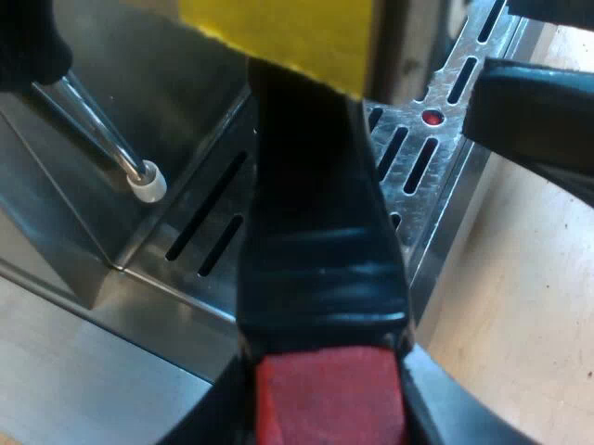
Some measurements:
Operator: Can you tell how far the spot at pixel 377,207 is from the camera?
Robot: 9.2 cm.
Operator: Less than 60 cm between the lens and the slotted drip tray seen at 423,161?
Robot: Yes.
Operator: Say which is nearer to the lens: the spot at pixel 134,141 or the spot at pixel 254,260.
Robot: The spot at pixel 254,260.
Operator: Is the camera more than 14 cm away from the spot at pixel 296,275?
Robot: No.
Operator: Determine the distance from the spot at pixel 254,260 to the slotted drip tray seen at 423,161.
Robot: 19.3 cm.
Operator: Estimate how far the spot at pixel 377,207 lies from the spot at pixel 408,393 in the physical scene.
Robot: 3.0 cm.
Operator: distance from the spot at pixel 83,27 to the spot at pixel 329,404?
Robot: 14.7 cm.
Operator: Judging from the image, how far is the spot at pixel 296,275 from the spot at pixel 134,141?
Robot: 15.3 cm.
